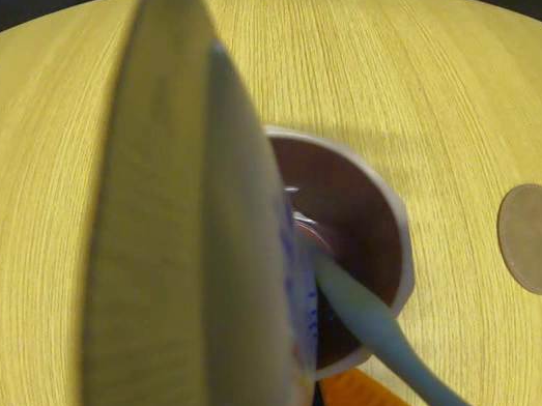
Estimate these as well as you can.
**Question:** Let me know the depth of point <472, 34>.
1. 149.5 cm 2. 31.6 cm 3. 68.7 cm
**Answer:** 2

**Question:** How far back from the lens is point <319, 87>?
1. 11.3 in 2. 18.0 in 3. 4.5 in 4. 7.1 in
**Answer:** 1

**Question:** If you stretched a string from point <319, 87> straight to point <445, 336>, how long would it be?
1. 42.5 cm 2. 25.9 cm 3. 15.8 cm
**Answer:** 2

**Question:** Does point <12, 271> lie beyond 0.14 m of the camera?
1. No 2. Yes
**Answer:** 2

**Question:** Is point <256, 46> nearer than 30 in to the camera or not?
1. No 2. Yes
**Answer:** 2

